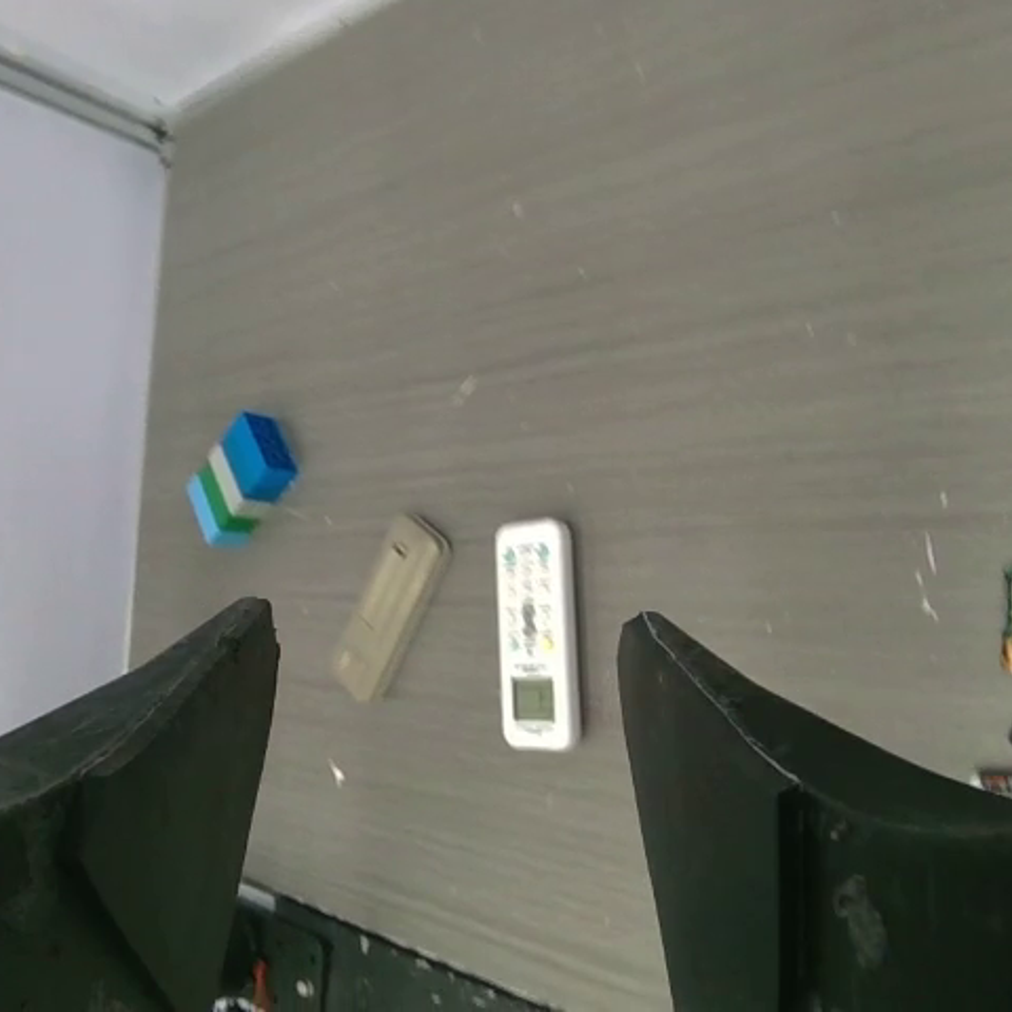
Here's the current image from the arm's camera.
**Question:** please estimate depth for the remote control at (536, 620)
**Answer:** The remote control at (536, 620) sits about 533 mm away.

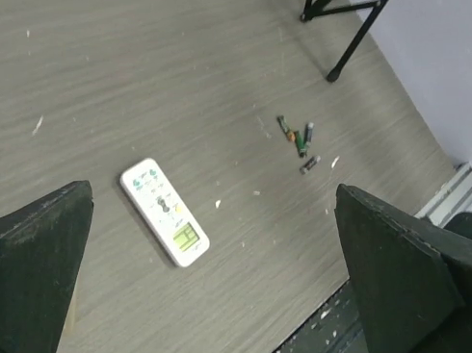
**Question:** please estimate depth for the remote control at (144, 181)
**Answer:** The remote control at (144, 181) sits about 492 mm away.

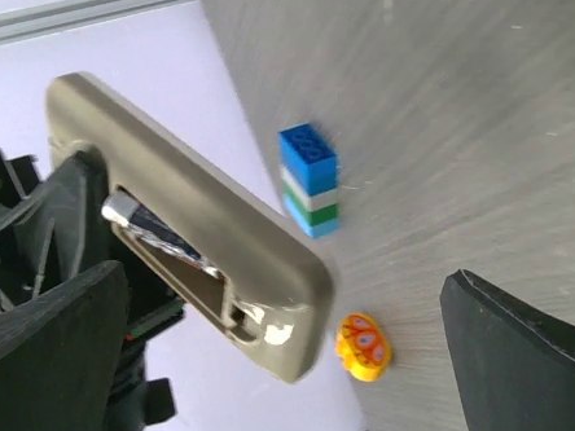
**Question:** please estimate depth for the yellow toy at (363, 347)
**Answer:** The yellow toy at (363, 347) sits about 556 mm away.

